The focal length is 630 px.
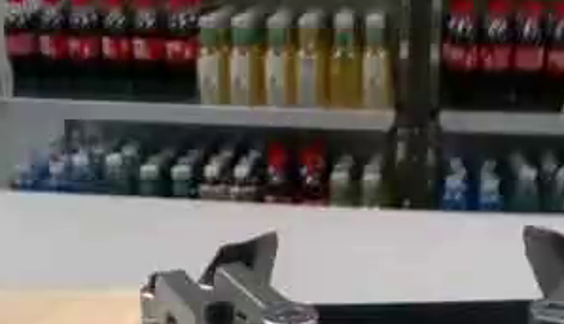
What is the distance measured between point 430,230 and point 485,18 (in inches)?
34.42

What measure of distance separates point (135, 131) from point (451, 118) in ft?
2.754

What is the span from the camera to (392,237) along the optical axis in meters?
0.546

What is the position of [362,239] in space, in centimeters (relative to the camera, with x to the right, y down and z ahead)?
(7.0, 6.7, 54.3)

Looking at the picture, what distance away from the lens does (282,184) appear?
1.420 metres

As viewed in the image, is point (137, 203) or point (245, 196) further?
point (245, 196)

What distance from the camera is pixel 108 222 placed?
0.598 metres

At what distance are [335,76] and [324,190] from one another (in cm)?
25.7

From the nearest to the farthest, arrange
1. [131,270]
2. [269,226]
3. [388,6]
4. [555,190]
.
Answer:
[131,270] < [269,226] < [555,190] < [388,6]

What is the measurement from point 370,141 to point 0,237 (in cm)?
106.7

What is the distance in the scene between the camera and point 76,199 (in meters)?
0.665

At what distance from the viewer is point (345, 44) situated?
1.351 metres

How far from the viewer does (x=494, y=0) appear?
50.94 inches

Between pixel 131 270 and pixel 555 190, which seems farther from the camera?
pixel 555 190

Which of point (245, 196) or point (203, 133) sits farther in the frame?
point (203, 133)

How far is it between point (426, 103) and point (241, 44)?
1.421ft

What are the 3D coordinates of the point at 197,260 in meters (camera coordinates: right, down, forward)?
(-0.063, 0.076, 0.516)

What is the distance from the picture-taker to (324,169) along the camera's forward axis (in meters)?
1.440

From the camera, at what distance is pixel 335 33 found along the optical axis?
1.369 metres

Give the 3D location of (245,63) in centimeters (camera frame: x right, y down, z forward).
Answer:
(-7.7, -21.6, 139.4)

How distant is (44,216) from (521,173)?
1.015 m

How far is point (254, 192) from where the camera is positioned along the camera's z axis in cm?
144.4

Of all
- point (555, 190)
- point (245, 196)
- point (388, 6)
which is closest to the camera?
point (555, 190)
